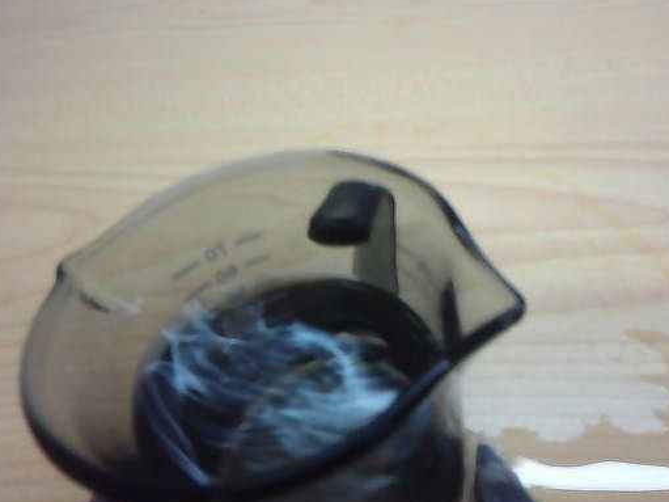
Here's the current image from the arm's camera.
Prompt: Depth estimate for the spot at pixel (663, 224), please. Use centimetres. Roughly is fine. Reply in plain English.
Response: Estimated at 15 cm.

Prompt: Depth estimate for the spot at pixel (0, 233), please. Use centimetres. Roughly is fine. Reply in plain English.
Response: Estimated at 21 cm.

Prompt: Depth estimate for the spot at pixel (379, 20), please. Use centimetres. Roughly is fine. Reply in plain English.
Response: Estimated at 28 cm.

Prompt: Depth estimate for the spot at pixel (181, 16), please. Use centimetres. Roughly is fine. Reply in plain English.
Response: Estimated at 33 cm.

